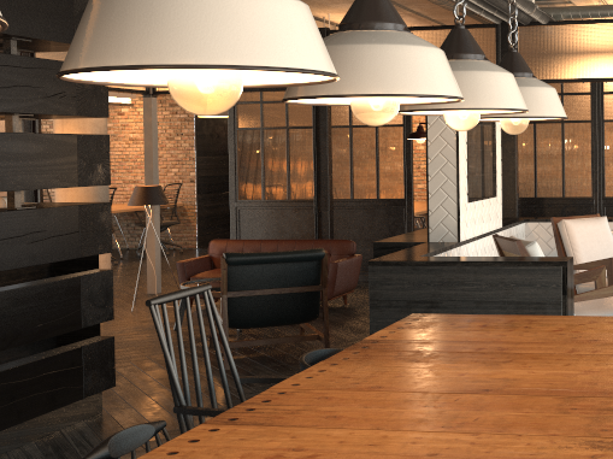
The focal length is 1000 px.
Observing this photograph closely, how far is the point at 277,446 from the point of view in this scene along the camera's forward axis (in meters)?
2.39

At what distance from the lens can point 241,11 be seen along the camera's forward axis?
128 centimetres

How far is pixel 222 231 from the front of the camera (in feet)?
57.1

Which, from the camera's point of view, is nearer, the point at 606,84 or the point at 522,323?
the point at 522,323

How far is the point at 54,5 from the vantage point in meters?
5.69

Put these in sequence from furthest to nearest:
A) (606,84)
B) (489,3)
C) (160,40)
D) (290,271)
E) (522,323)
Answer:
(606,84)
(489,3)
(290,271)
(522,323)
(160,40)

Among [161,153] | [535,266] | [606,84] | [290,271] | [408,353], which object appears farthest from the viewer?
[161,153]

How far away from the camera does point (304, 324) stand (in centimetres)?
804

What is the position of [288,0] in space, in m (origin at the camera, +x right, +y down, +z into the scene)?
(-0.02, -0.30, 1.34)

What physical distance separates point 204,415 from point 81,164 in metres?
3.10

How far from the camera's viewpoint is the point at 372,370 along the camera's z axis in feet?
10.3

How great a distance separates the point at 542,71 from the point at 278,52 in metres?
8.72

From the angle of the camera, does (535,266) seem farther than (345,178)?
No

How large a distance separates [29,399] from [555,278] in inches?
109

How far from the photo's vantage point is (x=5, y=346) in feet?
17.8

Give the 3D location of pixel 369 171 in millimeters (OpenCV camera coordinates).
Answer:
(725, -655, 11506)

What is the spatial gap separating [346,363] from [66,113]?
3069mm

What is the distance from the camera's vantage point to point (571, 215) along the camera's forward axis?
10598mm

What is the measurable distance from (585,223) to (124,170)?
10.5 meters

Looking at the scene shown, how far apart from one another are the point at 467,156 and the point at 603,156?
12.7 feet

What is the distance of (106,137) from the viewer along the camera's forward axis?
6123mm

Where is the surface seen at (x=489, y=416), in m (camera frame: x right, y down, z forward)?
(0.46, 0.47, 2.50)

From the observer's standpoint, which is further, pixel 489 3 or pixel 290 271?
pixel 489 3
